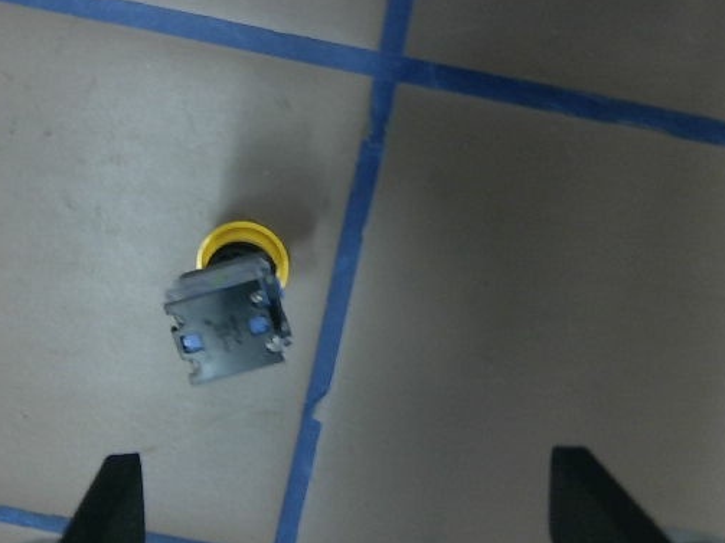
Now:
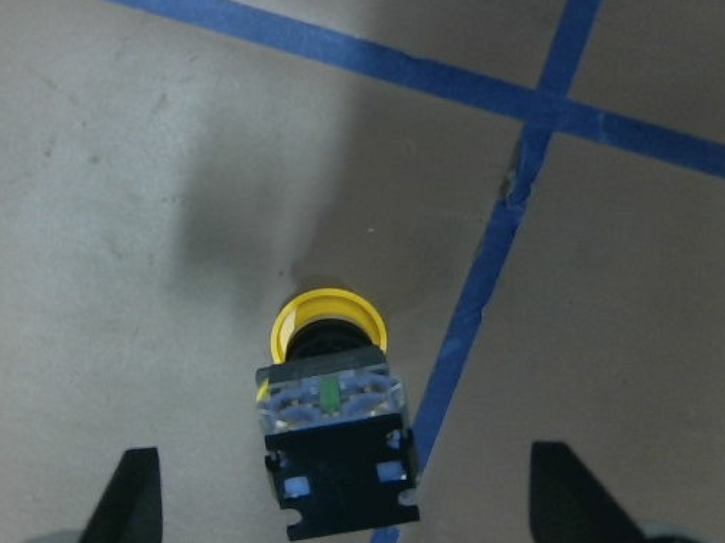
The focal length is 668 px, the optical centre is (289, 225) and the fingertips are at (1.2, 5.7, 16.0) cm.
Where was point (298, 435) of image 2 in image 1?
[188, 301]
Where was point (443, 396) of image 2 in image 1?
[341, 305]
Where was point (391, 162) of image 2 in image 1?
[275, 117]
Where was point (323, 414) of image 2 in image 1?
[208, 288]
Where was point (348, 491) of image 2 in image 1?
[230, 344]
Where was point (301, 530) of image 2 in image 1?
[200, 377]
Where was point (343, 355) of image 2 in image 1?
[236, 258]
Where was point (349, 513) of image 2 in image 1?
[235, 363]
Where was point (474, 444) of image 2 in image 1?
[373, 343]
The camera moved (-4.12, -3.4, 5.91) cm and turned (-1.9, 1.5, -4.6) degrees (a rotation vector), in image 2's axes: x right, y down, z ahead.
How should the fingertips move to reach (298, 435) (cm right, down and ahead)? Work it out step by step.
Match in image 1: (188, 301)
Lens distortion: small
With the camera's turn undone = (188, 301) rotated by (1.9, -1.5, 4.6) degrees = (165, 270)
Disparity in y = 270 - 435 = -165 px
Pixels from centre = 270 - 225 = 45 px
Depth = (focal length × move down - pixels from centre × move ahead) / disparity = (668 × (-3.4) - 45 × 5.91) / (-165) = (-2271.2 - 265.95) / (-165) = -2537.15 / (-165) = 15.4 cm
Right of the camera = (x - centre x) × depth / focal length = (298 - 289) × 15.4 / 668 = 0.2 cm
Down from the camera = (y - centre y) × depth / focal length = (435 - 225) × 15.4 / 668 = 4.8 cm
From the fingertips = (right, down, depth) - fingertips = (0.2, 4.8, 15.4) - (1.2, 5.7, 16.0) = (-1.0, -0.9, -0.6) cm
Is that point where the fingertips would close? yes
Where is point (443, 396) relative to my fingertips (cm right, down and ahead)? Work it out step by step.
Match in image 1: (341, 305)
Lens distortion: small
With the camera's turn undone = (341, 305) rotated by (1.9, -1.5, 4.6) degrees = (318, 286)
Disparity in x = 318 - 443 = -125 px
Pixels from centre = 318 - 289 = 29 px
Depth = (focal length × move right - pixels from centre × move ahead) / disparity = (668 × (-4.12) - 29 × 5.91) / (-125) = (-2752.16 - 171.39) / (-125) = -2923.55 / (-125) = 23.4 cm
Right of the camera = (x - centre x) × depth / focal length = (443 - 289) × 23.4 / 668 = 5.4 cm
Down from the camera = (y - centre y) × depth / focal length = (396 - 225) × 23.4 / 668 = 6.0 cm
From the fingertips = (right, down, depth) - fingertips = (5.4, 6.0, 23.4) - (1.2, 5.7, 16.0) = (4.2, 0.3, 7.4) cm
Is that point where the fingertips would close? no
